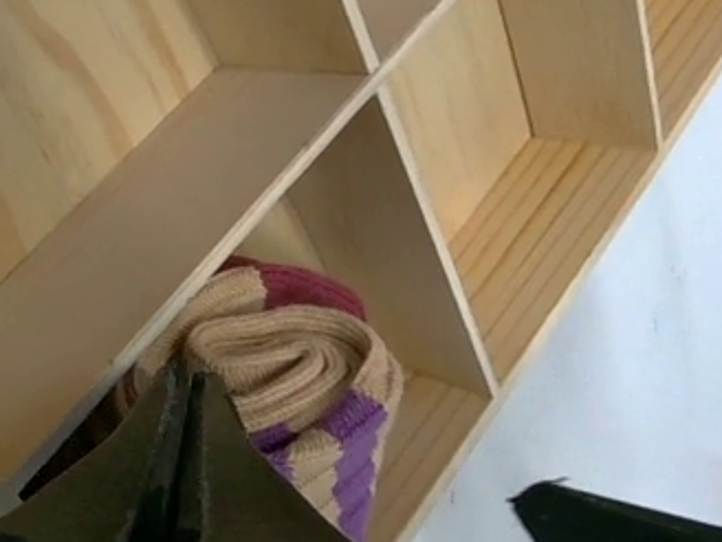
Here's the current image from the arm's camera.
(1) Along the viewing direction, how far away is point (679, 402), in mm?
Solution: I'd estimate 529 millimetres.
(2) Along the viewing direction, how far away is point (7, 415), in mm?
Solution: I'd estimate 137 millimetres.
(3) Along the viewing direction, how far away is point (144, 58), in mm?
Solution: I'd estimate 188 millimetres.
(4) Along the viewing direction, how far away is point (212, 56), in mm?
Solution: I'd estimate 202 millimetres.
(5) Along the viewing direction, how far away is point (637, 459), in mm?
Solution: I'd estimate 500 millimetres.
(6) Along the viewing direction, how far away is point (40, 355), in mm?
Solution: I'd estimate 147 millimetres.
